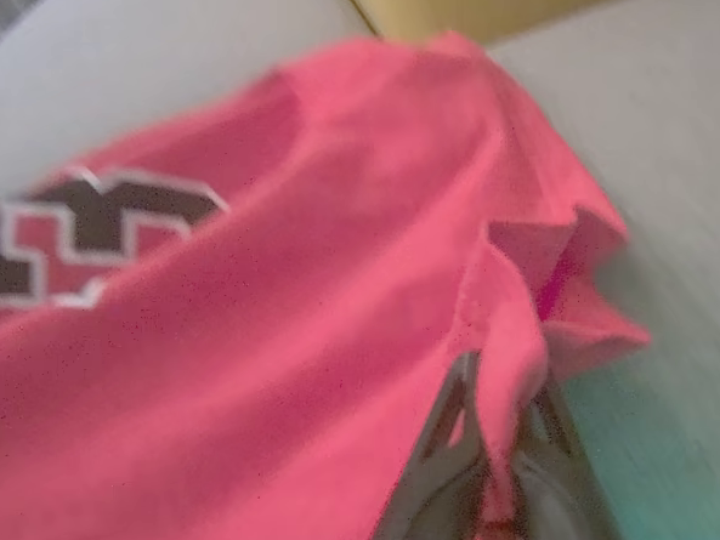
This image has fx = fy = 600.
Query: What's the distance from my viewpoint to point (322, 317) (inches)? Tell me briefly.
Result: The camera sees point (322, 317) at a depth of 6.2 in.
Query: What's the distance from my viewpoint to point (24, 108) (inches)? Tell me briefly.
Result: The camera sees point (24, 108) at a depth of 24.4 in.
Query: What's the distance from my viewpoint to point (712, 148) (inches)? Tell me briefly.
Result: The camera sees point (712, 148) at a depth of 7.3 in.
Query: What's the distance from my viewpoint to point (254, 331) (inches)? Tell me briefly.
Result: The camera sees point (254, 331) at a depth of 6.3 in.
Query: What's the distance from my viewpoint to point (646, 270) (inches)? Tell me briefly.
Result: The camera sees point (646, 270) at a depth of 6.2 in.
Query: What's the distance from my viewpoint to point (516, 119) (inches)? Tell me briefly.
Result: The camera sees point (516, 119) at a depth of 8.0 in.
